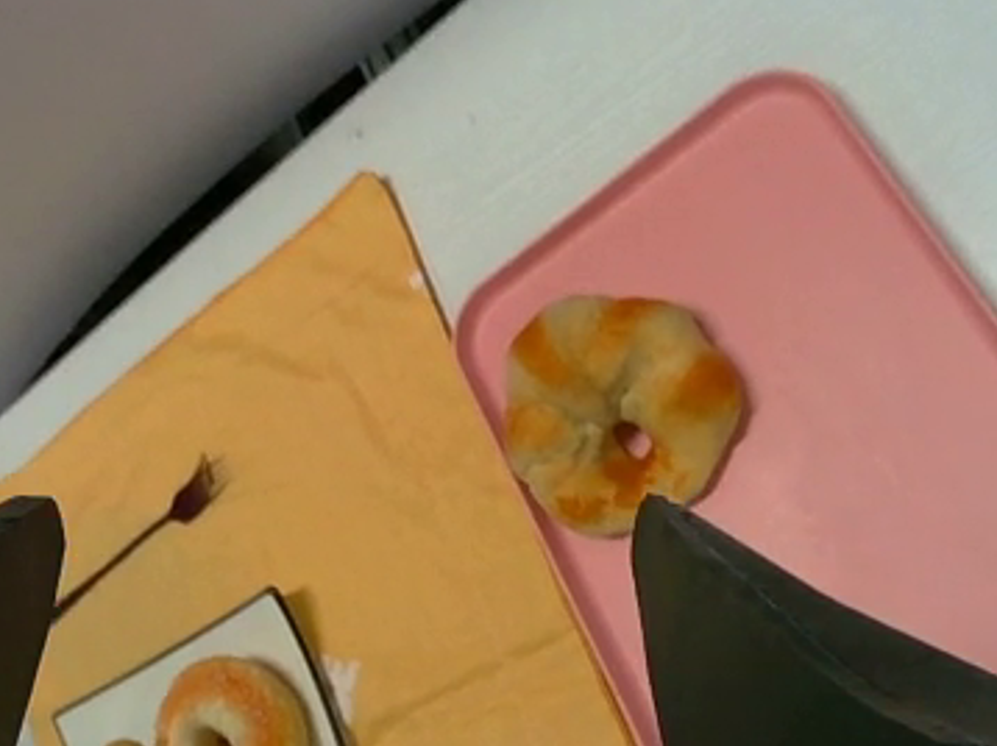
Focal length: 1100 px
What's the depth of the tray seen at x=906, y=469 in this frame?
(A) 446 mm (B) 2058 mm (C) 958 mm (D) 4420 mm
A
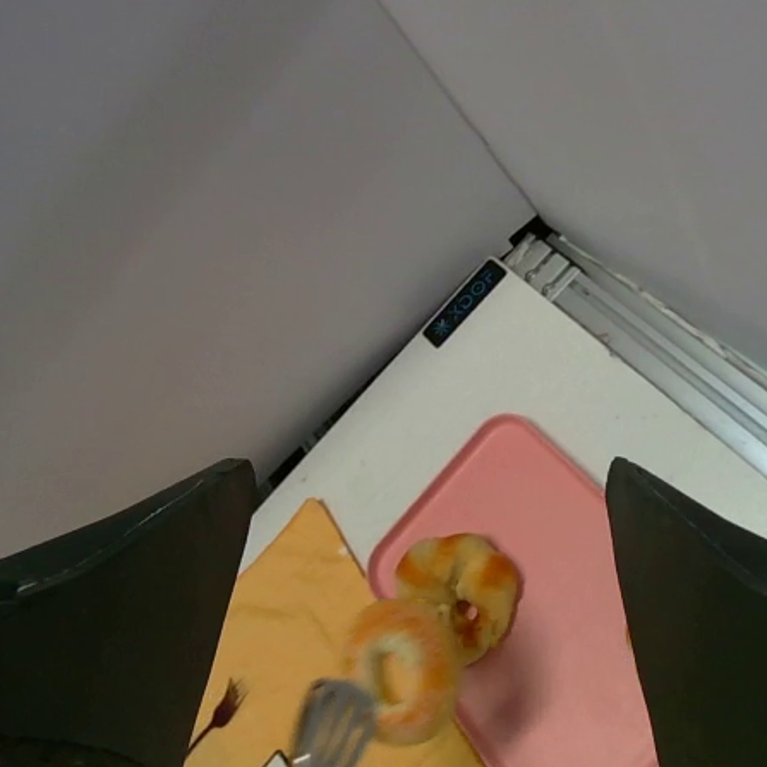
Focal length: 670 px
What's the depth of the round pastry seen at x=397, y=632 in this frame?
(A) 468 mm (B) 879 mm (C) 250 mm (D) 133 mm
A
